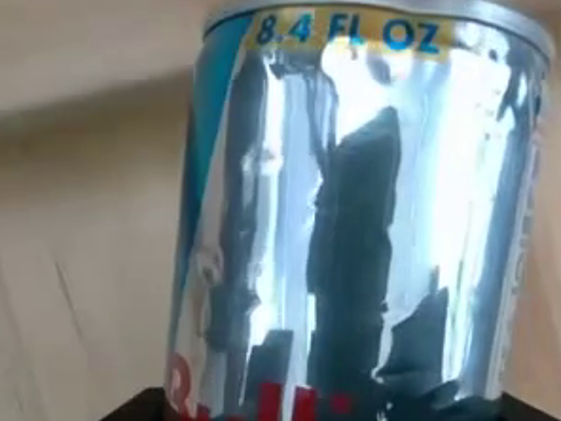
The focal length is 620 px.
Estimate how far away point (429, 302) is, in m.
0.079
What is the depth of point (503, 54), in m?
0.078
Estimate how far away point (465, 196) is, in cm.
7.8
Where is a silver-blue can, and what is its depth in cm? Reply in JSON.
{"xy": [368, 107], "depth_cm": 7.5}
